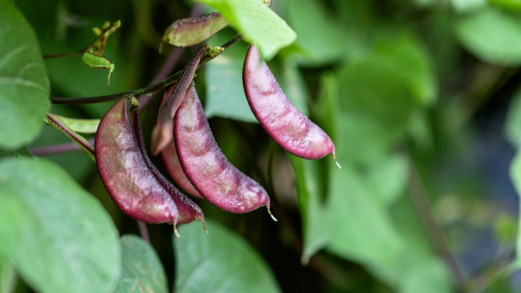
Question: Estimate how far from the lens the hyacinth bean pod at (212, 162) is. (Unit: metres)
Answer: 0.282 m

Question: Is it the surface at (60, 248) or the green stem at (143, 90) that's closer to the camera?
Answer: the surface at (60, 248)

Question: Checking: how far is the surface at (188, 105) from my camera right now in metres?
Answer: 0.272 m

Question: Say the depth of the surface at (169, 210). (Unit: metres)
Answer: 0.266 m

